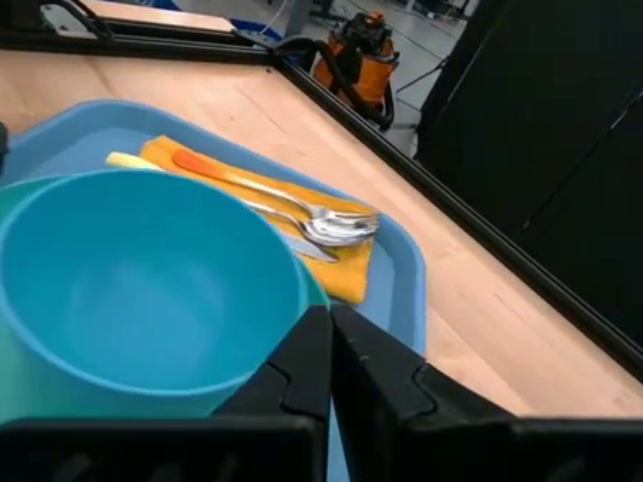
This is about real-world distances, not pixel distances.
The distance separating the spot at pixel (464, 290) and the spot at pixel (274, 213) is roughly 208 mm.
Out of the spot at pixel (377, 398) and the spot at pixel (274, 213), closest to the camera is the spot at pixel (377, 398).
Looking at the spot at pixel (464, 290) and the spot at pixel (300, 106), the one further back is the spot at pixel (300, 106).
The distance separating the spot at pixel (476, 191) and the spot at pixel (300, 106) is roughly 1688 mm.
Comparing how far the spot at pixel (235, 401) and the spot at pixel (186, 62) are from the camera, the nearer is the spot at pixel (235, 401).
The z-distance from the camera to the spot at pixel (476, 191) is 2165 mm.
